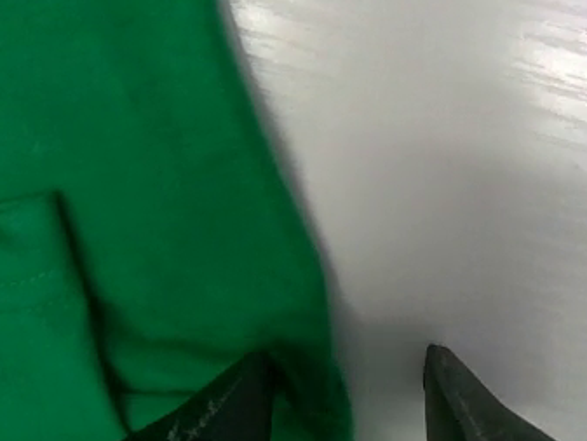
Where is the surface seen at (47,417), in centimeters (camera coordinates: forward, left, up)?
(16.4, 5.7, -4.6)

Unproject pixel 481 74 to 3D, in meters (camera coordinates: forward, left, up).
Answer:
(0.131, -0.036, 0.028)

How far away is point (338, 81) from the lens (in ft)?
0.450

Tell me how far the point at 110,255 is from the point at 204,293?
0.022 m

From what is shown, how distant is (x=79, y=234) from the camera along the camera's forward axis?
6.03 inches

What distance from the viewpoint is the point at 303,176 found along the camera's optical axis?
5.65 inches

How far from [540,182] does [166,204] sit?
77mm

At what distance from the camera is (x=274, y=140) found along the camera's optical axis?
14.3cm

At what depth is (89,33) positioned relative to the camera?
0.143m

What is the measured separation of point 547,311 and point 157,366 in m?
0.086

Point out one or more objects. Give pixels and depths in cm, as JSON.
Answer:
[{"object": "green hem", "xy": [317, 426], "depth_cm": 15.3}]

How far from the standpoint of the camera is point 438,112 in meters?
0.134

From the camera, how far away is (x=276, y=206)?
0.469 feet

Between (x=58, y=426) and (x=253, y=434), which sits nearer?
(x=253, y=434)

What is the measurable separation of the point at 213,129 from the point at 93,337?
0.175 ft

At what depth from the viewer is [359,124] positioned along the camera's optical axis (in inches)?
5.45

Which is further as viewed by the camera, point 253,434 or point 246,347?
point 246,347
